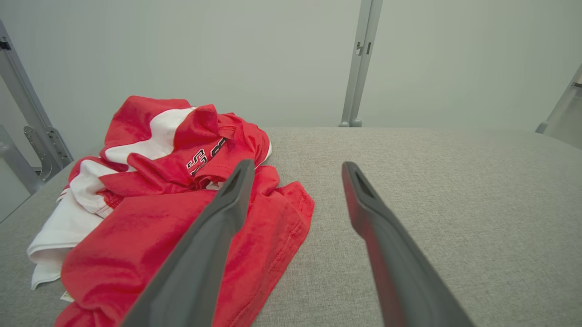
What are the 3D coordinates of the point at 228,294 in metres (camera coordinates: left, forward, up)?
(0.044, 0.155, -0.098)

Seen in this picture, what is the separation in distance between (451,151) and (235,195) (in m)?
0.416

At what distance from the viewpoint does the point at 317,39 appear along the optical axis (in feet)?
2.009

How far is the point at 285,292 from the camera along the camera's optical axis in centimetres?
17.9

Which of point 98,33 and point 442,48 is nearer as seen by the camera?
point 98,33

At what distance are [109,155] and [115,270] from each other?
0.119 metres

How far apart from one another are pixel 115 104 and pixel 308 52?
58.1 centimetres

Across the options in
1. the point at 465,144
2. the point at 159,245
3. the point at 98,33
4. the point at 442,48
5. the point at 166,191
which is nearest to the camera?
the point at 159,245

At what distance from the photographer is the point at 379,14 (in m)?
0.607

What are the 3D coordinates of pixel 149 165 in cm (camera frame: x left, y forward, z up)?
(14.4, 22.3, -0.8)

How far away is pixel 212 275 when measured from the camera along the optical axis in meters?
0.064

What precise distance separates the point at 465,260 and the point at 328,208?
139mm

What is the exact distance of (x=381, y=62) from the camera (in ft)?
2.233

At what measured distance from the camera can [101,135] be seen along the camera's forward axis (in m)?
0.675

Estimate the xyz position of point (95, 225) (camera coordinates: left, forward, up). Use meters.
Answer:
(0.176, 0.193, -0.062)

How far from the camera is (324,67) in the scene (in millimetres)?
657

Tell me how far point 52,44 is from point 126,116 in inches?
21.83

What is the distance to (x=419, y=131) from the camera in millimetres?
457

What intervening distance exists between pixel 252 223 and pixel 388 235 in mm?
137

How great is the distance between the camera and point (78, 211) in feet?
0.631

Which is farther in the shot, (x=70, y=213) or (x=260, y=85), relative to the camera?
(x=260, y=85)

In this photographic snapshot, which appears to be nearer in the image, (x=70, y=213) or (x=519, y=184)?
(x=70, y=213)

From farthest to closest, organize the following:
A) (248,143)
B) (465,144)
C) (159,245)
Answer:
(465,144)
(248,143)
(159,245)
